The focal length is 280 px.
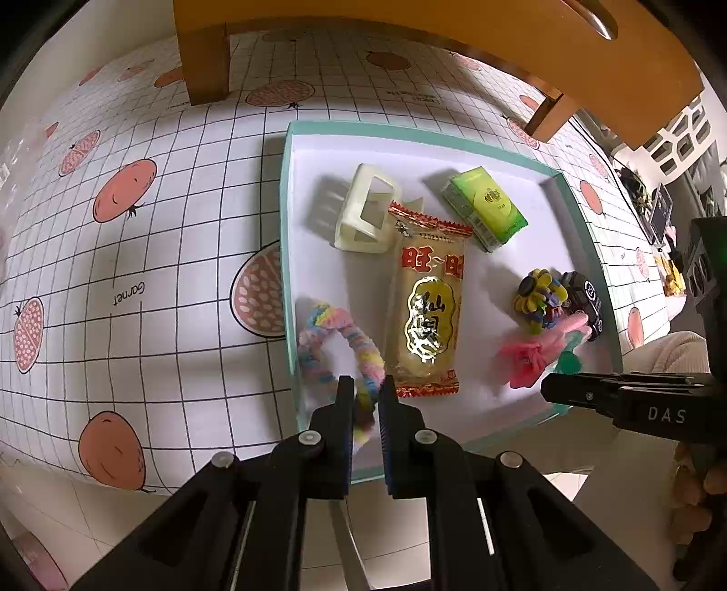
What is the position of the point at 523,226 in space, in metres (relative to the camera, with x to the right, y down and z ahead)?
(0.136, -0.073, 0.198)

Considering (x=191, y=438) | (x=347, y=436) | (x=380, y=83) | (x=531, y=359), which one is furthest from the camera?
(x=380, y=83)

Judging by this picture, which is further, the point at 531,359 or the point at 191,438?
the point at 531,359

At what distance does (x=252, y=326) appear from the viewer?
165 millimetres

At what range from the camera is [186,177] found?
0.586 feet

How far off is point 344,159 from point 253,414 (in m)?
0.203

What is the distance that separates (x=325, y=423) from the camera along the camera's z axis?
86mm

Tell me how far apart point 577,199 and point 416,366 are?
0.362 m

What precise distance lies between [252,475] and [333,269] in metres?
0.138

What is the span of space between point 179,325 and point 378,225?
14.3 centimetres

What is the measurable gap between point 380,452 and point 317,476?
4.01 inches

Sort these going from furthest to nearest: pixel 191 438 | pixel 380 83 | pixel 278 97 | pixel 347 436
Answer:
pixel 380 83 → pixel 278 97 → pixel 191 438 → pixel 347 436

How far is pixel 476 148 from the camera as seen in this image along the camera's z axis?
22.0 cm

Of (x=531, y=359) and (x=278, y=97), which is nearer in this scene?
(x=531, y=359)

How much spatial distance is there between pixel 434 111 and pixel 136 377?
389mm

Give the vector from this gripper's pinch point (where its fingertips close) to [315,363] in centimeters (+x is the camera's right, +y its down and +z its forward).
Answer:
(-2.5, -0.7, 2.2)

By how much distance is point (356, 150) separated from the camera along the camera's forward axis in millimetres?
212

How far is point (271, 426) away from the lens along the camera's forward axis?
15.2 centimetres

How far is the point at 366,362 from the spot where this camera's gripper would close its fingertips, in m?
0.017

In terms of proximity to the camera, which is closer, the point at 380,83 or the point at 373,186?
the point at 373,186

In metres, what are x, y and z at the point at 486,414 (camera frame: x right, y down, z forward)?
(0.090, 0.073, 0.177)

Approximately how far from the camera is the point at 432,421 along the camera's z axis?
16.9 centimetres

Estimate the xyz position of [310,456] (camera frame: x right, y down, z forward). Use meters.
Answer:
(-0.014, 0.040, 0.070)

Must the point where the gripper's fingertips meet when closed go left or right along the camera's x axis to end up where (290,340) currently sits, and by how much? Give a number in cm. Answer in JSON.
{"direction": "left", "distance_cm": 3.7}

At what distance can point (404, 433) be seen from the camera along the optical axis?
8.2 centimetres

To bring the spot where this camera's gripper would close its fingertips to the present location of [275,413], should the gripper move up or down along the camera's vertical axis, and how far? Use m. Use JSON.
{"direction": "down", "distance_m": 0.025}

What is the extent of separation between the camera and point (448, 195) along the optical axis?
210 mm
